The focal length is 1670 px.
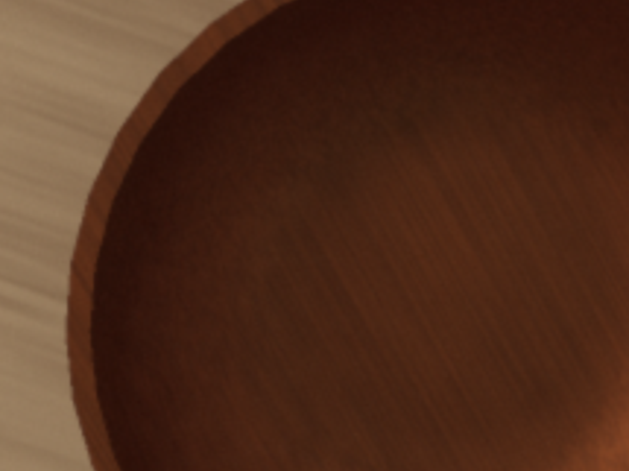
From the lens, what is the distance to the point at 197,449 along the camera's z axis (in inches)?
8.98

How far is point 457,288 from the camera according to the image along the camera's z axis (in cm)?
23.5

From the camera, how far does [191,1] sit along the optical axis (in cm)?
23.5

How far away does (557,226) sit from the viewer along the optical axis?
0.234 metres

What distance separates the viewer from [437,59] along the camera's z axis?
227 millimetres

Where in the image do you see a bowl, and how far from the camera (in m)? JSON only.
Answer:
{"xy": [457, 320], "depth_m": 0.236}
